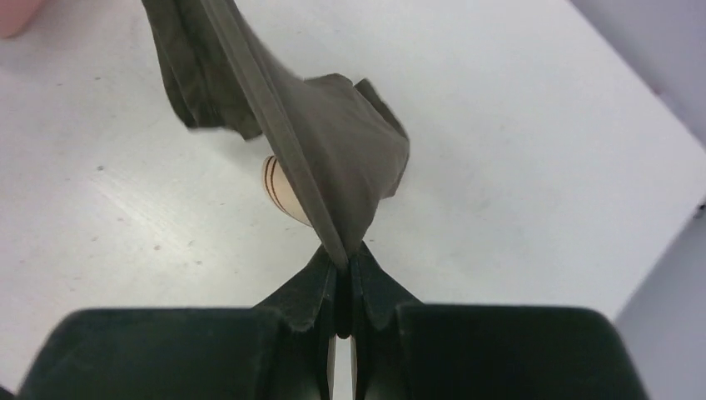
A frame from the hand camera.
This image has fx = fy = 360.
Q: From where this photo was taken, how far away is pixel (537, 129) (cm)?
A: 42 cm
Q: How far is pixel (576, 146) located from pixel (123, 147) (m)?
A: 0.50 m
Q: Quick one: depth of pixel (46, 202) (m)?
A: 0.34 m
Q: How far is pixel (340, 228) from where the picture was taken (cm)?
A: 12 cm
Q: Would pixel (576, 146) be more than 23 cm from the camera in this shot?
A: Yes
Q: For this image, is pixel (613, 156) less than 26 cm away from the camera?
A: No
